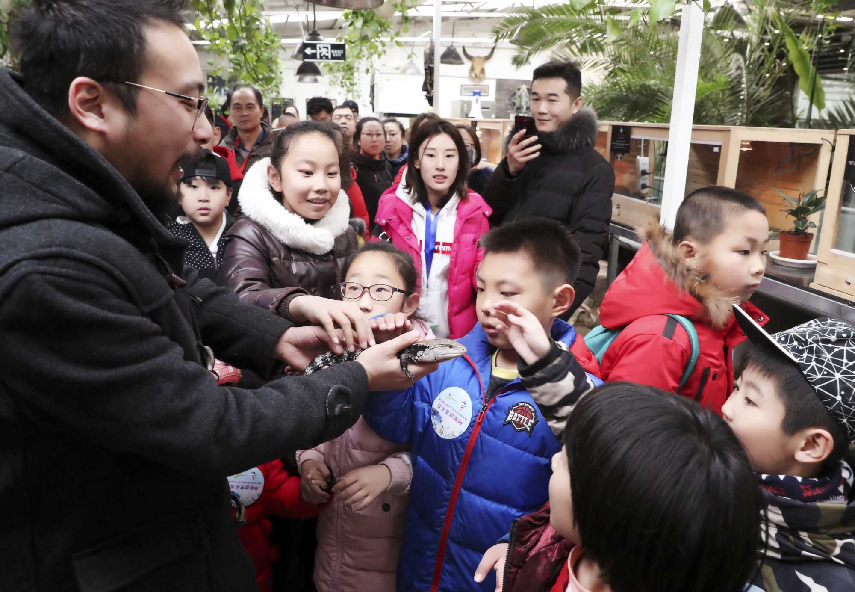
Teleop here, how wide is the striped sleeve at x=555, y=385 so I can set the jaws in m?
0.1 m.
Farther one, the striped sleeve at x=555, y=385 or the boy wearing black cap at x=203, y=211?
The boy wearing black cap.
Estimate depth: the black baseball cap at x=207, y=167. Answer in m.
2.5 m.
